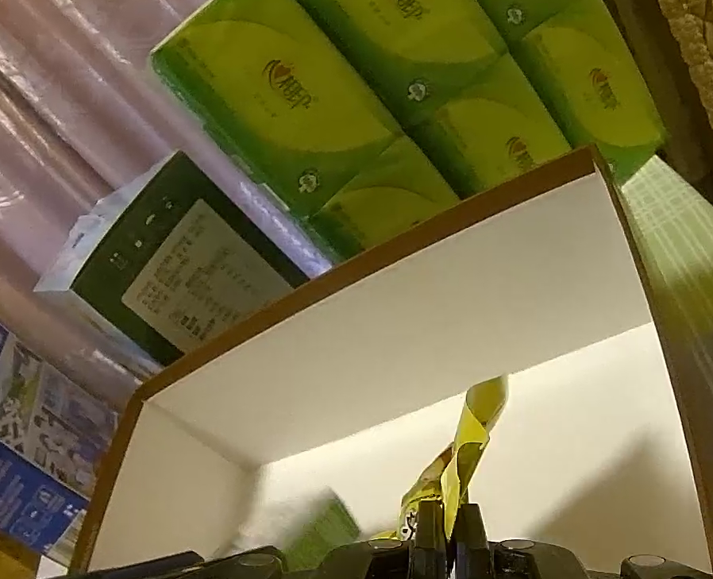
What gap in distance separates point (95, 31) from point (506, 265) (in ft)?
4.093

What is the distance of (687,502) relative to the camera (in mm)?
215

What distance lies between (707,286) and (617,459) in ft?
0.375

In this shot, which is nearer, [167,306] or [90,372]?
[167,306]

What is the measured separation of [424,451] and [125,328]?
8.52 inches

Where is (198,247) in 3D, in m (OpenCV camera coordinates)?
(-0.113, -0.032, 0.415)

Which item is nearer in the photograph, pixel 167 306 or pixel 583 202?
pixel 583 202

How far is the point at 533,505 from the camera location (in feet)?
0.879

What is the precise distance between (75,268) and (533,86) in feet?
1.082

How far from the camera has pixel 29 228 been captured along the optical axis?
140.2cm

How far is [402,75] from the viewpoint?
326mm

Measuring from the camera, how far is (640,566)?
2.97 inches

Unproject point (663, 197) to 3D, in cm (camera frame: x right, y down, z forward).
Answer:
(20.0, -6.7, 35.4)

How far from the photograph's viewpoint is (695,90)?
0.405 meters

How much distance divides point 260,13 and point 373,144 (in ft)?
0.334

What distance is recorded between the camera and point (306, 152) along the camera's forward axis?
1.082 ft

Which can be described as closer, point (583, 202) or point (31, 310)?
point (583, 202)

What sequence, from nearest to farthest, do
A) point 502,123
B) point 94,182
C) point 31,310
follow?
point 502,123 → point 94,182 → point 31,310

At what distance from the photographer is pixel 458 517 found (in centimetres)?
11.1

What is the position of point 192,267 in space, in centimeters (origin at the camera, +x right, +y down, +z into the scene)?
(-11.7, -1.8, 41.3)

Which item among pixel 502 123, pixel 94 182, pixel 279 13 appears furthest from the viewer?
pixel 94 182

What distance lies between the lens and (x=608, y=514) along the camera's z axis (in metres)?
0.237

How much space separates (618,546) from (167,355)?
1.029 feet
